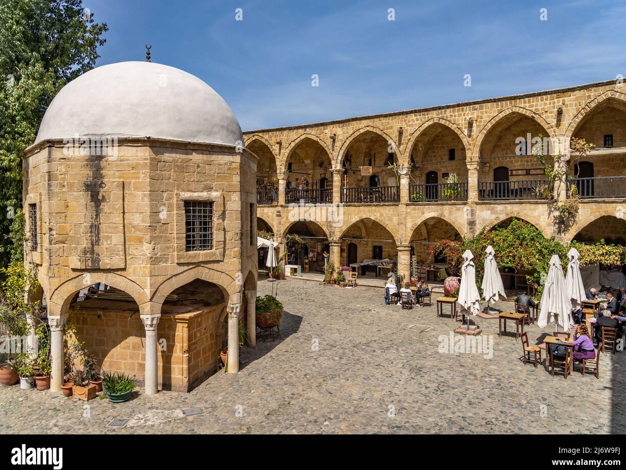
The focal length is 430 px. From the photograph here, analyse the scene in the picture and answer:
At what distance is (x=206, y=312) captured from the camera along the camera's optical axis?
9.77 meters

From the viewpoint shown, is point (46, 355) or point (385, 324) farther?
point (385, 324)

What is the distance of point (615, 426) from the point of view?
734 centimetres

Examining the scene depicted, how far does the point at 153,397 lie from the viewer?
8.75 metres

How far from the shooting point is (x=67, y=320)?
31.0 ft

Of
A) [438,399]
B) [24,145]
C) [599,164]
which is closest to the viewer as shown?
[438,399]

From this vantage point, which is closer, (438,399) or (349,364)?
(438,399)

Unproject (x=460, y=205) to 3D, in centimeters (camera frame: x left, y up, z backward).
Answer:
(-646, 131, -1878)

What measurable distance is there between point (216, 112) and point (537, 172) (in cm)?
1599

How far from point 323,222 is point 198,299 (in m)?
13.0

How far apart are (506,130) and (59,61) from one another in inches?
720

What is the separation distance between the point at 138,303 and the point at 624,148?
693 inches

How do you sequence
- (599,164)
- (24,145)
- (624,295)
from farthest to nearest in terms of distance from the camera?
(599,164)
(624,295)
(24,145)

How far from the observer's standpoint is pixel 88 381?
910cm

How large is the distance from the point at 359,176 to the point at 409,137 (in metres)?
5.47

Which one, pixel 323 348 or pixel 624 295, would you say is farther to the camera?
pixel 624 295

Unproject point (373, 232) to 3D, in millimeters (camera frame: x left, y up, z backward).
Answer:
(-3578, 121, -25462)

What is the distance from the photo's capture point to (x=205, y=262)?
9.54m

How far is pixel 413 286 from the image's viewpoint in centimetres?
1814

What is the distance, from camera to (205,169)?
9.47 meters

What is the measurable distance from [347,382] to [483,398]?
279cm

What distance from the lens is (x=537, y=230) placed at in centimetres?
1679

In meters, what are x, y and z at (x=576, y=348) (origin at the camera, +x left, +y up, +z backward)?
(-6.09, -2.63, -9.90)
